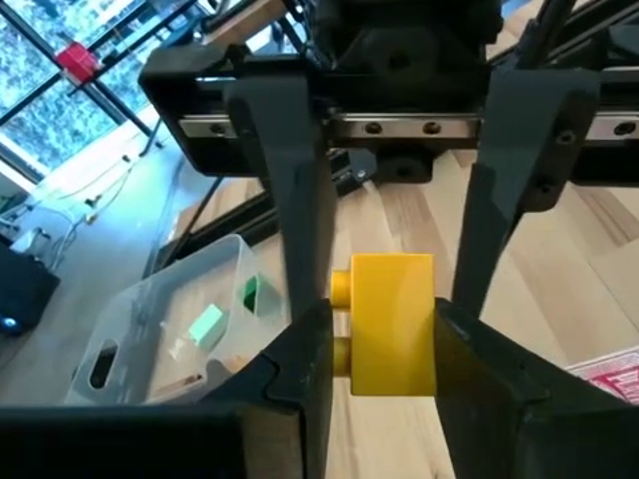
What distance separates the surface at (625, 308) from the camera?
approx. 257 mm
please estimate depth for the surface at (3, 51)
approx. 4052 mm
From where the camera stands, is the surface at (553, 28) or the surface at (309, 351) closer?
the surface at (309, 351)
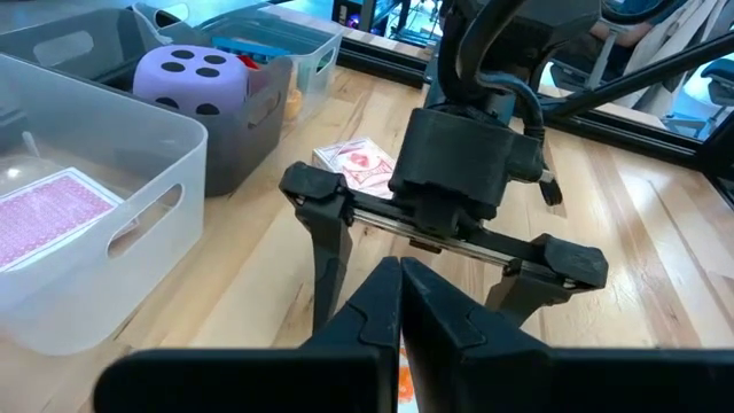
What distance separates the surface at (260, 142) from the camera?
approx. 333 mm
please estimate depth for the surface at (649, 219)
approx. 408 mm
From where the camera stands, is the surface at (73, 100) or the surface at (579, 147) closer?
the surface at (73, 100)
